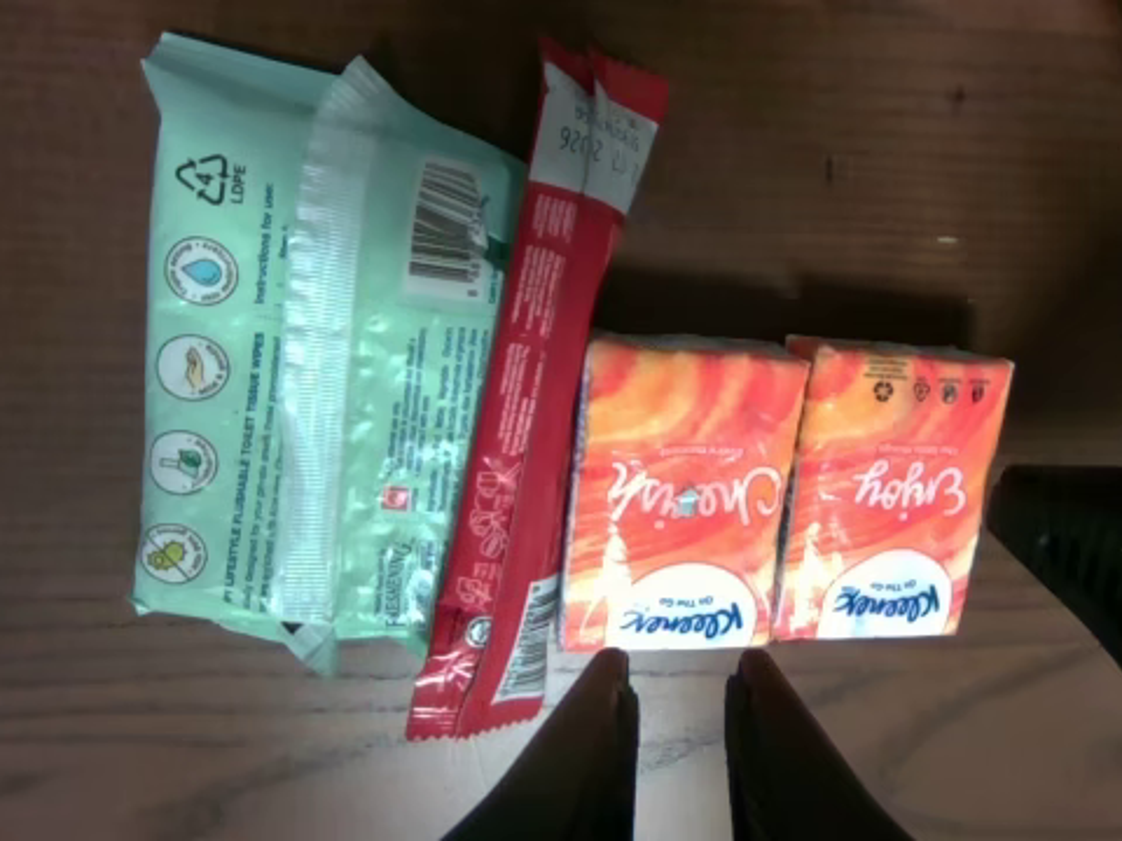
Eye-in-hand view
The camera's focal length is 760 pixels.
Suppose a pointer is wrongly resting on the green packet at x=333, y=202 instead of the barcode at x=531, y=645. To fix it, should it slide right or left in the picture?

right

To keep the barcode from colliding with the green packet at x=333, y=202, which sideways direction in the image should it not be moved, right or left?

left

